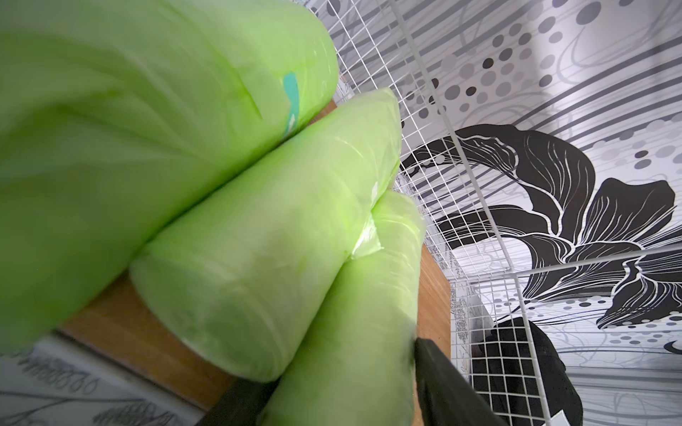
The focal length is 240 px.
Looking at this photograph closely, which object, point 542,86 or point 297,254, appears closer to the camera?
point 297,254

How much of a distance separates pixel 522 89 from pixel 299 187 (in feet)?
0.925

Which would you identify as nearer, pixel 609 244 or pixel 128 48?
pixel 128 48

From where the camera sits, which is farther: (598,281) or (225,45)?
(598,281)

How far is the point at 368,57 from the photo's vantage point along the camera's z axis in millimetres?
258

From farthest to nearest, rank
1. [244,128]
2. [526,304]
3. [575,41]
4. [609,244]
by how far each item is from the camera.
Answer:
[526,304]
[609,244]
[575,41]
[244,128]

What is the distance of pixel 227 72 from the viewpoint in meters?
0.063

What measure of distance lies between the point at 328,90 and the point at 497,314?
0.521m

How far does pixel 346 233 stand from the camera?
0.092 meters

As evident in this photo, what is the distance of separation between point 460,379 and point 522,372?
319 millimetres

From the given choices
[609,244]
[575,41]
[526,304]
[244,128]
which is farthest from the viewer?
[526,304]

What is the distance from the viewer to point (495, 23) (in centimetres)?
21.8

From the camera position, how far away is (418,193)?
344 millimetres

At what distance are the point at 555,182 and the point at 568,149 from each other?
1.62 inches

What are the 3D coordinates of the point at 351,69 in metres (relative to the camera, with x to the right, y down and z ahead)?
(0.011, -0.148, 0.265)

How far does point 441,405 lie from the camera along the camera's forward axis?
0.226 feet

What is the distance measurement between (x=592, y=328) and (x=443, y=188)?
17.09 inches

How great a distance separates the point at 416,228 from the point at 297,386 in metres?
0.093

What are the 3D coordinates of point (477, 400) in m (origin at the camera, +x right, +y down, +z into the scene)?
(0.036, 0.047, 0.063)

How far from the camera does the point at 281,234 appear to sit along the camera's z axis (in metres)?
0.067

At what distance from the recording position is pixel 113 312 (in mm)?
69

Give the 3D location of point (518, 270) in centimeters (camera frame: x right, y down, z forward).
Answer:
(29.5, 8.9, 39.2)

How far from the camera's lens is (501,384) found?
0.962ft
